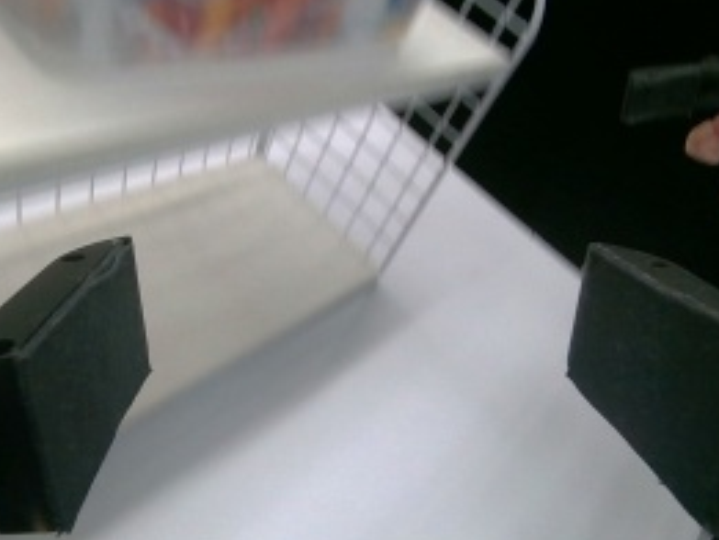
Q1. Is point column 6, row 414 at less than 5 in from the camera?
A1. yep

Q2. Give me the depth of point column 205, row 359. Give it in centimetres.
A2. ~36.3 cm

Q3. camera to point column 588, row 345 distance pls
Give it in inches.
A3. ~4.3 in

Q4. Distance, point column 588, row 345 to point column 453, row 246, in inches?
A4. ~19.3 in

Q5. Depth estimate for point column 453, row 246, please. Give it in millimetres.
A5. ~597 mm

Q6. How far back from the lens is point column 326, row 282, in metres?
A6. ~0.456 m

